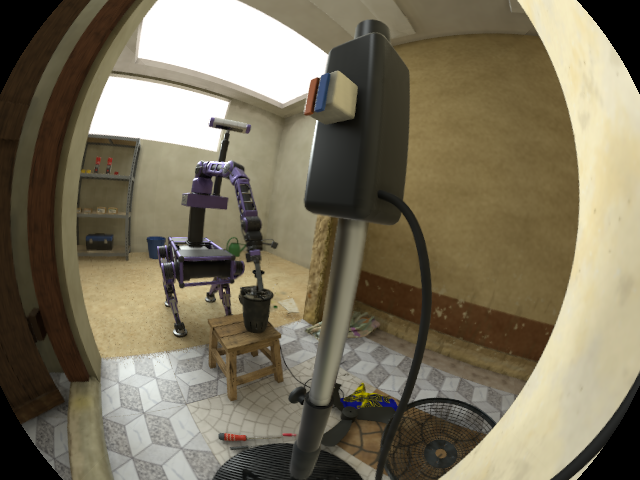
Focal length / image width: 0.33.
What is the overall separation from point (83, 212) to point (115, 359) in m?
2.190

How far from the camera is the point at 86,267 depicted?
1272mm

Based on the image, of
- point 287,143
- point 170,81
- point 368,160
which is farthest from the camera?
point 287,143

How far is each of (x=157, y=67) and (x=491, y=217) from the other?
12.994 ft

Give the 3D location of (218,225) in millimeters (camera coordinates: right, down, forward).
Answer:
(-1640, -234, 3150)

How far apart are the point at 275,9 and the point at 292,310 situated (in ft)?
8.757

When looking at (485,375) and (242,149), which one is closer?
(485,375)

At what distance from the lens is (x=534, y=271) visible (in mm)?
791

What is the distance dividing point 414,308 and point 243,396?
1.216 metres

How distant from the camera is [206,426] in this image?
1.601 ft

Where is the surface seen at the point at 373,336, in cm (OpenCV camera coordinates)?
(39.0, 70.4, 140.2)

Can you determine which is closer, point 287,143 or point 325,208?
point 325,208

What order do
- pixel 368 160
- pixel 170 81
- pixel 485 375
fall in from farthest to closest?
pixel 170 81, pixel 485 375, pixel 368 160

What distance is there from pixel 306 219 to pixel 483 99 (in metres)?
2.658

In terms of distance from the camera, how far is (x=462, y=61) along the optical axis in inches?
38.06

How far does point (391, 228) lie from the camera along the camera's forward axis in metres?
1.504

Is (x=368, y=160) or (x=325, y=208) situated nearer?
(x=368, y=160)

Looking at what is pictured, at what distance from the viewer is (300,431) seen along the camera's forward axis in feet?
0.638

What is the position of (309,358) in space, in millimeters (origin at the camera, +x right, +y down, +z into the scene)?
(-60, 677, 1081)

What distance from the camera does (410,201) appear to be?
4.587 feet

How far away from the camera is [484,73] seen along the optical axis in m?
0.873

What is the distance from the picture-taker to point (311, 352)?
3.747 ft

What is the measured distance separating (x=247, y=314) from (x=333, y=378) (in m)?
0.676
